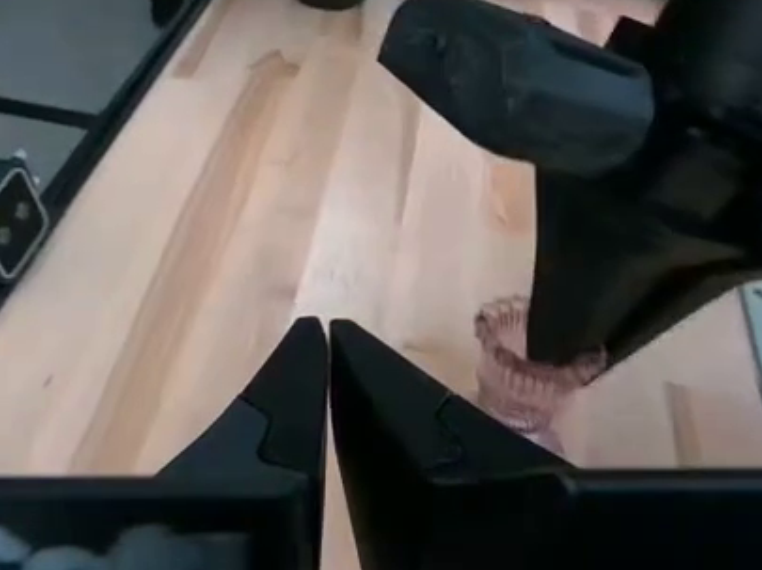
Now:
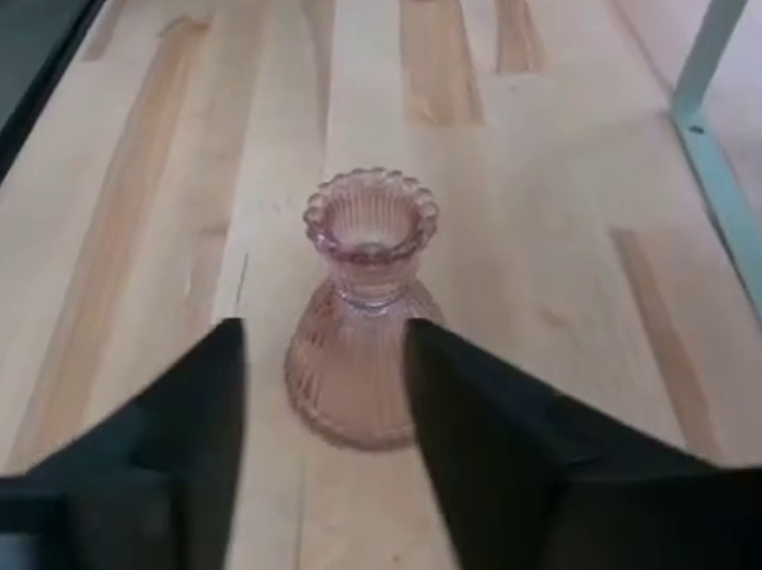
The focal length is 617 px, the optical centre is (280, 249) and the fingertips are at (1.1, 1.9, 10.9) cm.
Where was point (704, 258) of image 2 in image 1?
[748, 426]
